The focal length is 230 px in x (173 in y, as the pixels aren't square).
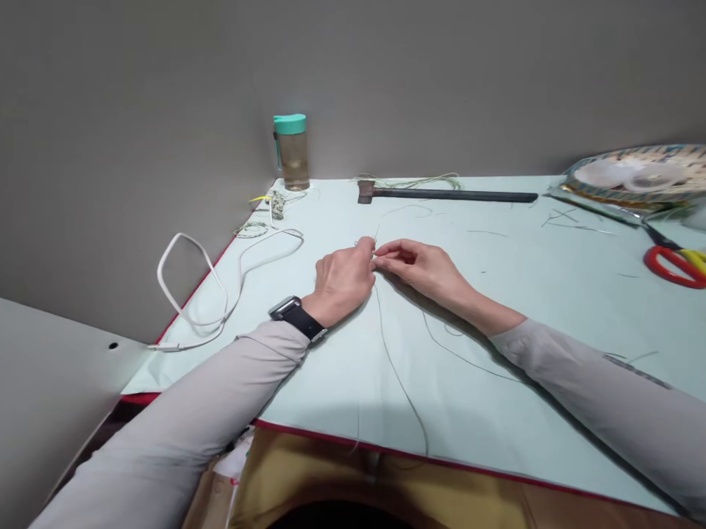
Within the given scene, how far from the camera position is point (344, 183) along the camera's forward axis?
56.3 centimetres

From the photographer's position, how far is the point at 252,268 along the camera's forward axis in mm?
337

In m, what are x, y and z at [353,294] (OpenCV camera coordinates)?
(-0.001, 0.044, 0.261)

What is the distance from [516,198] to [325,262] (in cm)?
44.3

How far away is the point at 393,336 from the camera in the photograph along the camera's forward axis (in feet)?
0.933

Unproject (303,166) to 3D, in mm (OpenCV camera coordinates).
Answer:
(-109, -288, 500)

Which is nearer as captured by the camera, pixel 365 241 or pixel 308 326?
pixel 308 326

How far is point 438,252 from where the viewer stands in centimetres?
29.9

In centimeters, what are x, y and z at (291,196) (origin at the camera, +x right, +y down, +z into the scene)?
(-14.0, -20.4, 50.7)

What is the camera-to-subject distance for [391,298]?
323 mm

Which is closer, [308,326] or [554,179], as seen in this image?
[308,326]

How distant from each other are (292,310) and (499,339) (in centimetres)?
20.5

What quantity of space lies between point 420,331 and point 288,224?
0.316 m

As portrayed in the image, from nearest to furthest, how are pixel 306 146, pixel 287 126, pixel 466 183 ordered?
1. pixel 287 126
2. pixel 306 146
3. pixel 466 183

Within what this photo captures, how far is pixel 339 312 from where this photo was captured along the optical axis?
9.77 inches

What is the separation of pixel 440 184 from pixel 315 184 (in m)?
0.279

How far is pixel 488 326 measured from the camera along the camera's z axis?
266 millimetres

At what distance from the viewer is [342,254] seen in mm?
274

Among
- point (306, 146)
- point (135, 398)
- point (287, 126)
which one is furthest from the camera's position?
point (306, 146)

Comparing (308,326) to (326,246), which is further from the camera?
(326,246)

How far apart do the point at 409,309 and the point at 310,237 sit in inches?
8.61

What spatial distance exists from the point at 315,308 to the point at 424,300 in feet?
0.507

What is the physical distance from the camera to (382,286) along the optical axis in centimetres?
33.8
